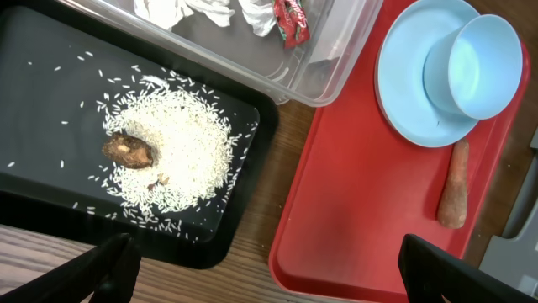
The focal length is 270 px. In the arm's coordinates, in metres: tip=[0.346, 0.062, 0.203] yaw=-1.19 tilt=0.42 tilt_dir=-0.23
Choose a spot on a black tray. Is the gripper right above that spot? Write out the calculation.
Black tray: at (42, 194)
Going straight down, the gripper lands at: (219, 161)
Gap right in the picture ≈ -0.168 m
Gap up in the picture ≈ -0.027 m
Picture right, in the arm's axes = (cos(yaw), sin(yaw)) = (cos(-1.19), sin(-1.19)) = (0.372, -0.928)
Picture up, in the arm's axes = (-sin(yaw), cos(yaw)) = (0.928, 0.372)
Move = gap right * picture right + gap up * picture up = -0.168 * (0.372, -0.928) + (-0.027) * (0.928, 0.372) = (-0.088, 0.146) m
Target = tip + move = (0.346, 0.062) + (-0.088, 0.146) = (0.258, 0.208) m
Length of the move = sqrt((-0.088)^2 + 0.146^2) = 0.170 m
Lined up (within 0.02 m)? 0.170 >= 0.02, so no
